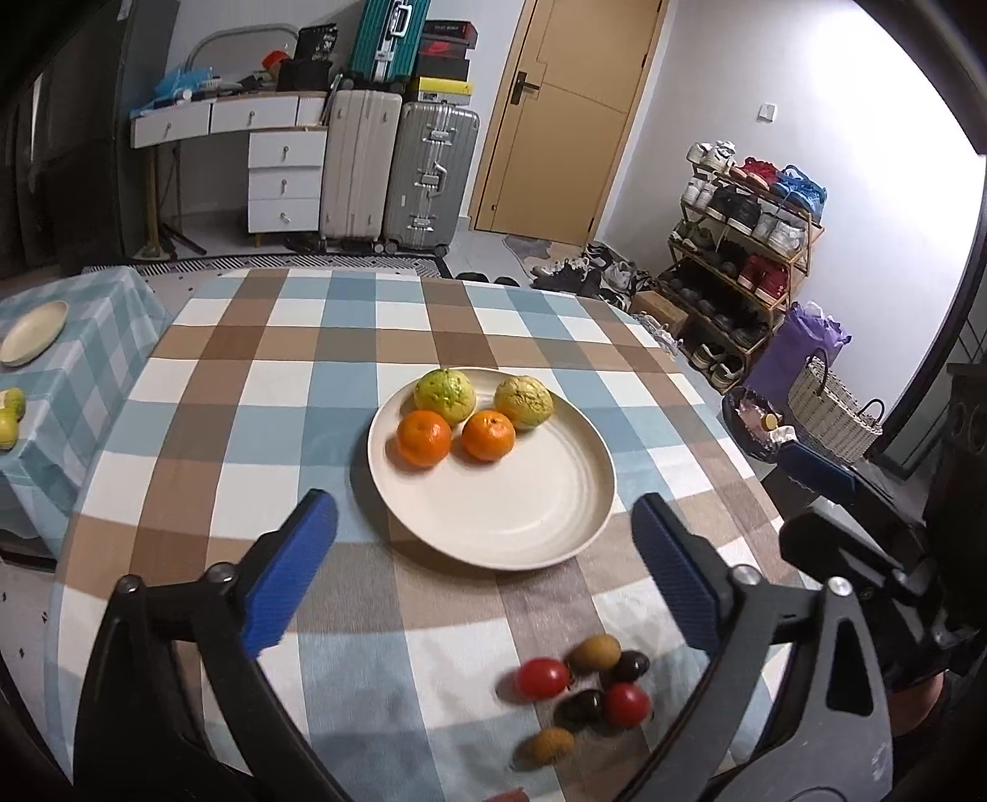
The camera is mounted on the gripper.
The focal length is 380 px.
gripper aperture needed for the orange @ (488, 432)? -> 1.6 inches
